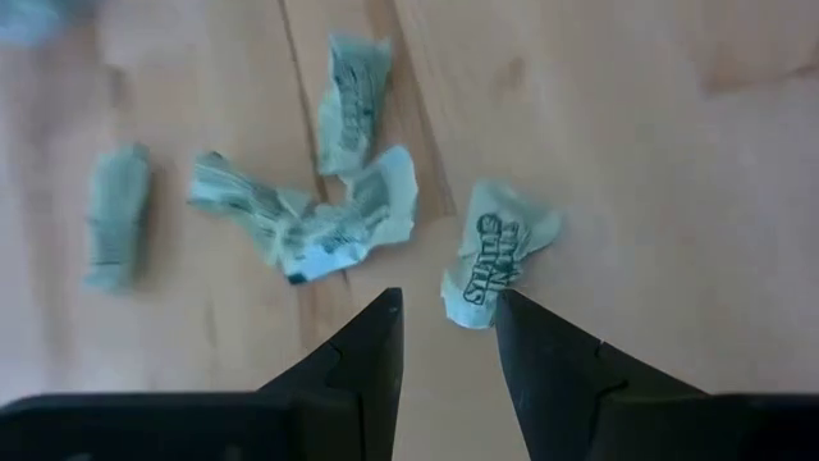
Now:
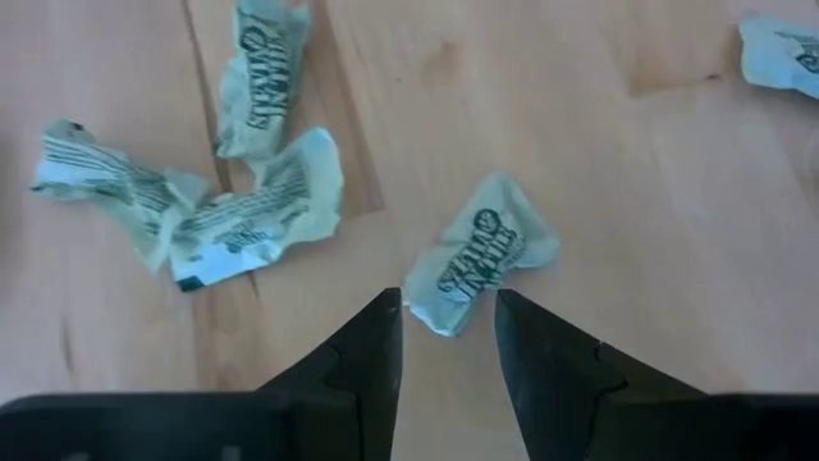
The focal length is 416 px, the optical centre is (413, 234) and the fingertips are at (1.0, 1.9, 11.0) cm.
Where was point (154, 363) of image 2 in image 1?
[270, 339]
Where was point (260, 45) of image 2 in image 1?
[350, 79]
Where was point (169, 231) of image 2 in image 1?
[281, 235]
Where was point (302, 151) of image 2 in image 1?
[384, 166]
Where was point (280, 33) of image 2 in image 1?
[367, 67]
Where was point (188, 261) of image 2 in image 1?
[295, 260]
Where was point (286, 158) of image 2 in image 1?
[371, 172]
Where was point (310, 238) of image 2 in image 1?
[390, 241]
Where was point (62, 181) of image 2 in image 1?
[207, 197]
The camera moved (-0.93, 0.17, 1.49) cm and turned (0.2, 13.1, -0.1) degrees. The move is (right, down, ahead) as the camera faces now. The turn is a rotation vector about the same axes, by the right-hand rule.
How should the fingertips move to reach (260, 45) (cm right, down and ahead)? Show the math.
Same point in image 1: (350, 79)
Lens distortion: small
Corrected for the turn = (350, 79) rotated by (-0.2, -13.1, 0.1) degrees = (248, 71)
Shift in y = 71 - 45 = 26 px
Pixels from centre = 71 - 234 = -163 px
Depth = (focal length * move down - pixels from centre * move ahead) / shift = (416 * 0.17 - (-163) * 1.49) / 26 = (70.72 - (-242.87)) / 26 = 313.59 / 26 = 12.1 cm
Right of the camera = (x - centre x) * depth / focal length = (260 - 413) * 12.1 / 416 = -4.5 cm
Down from the camera = (y - centre y) * depth / focal length = (45 - 234) * 12.1 / 416 = -5.5 cm
From the fingertips = (right, down, depth) - fingertips = (-4.5, -5.5, 12.1) - (1.0, 1.9, 11.0) = (-5.5, -7.4, 1.1) cm
Between the fingers? no
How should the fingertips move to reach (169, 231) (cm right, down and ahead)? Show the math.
Same point in image 1: (281, 235)
Lens distortion: small
Corrected for the turn = (281, 235) rotated by (-0.2, -13.1, 0.1) degrees = (166, 236)
Shift in y = 236 - 231 = 5 px, too small to triangulate
Depth ≈ 11.0 cm
Right of the camera = (x - centre x) * depth / focal length = (169 - 413) * 11.0 / 416 = -6.5 cm
Down from the camera = (y - centre y) * depth / focal length = (231 - 234) * 11.0 / 416 = -0.1 cm
From the fingertips = (right, down, depth) - fingertips = (-6.5, -0.1, 11.0) - (1.0, 1.9, 11.0) = (-7.5, -2.0, 0.0) cm
Between the fingers? no
